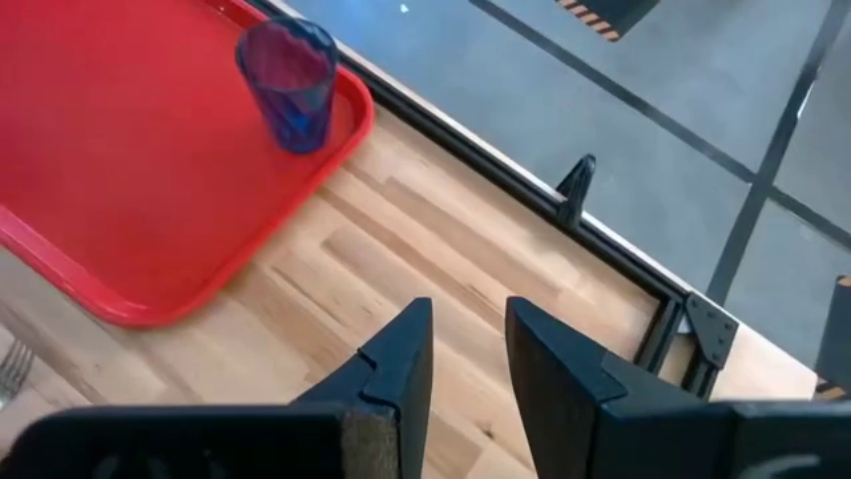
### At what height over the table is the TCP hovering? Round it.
32 cm

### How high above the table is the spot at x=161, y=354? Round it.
0 cm

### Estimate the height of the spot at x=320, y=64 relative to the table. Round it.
9 cm

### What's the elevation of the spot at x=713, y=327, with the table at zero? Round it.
2 cm

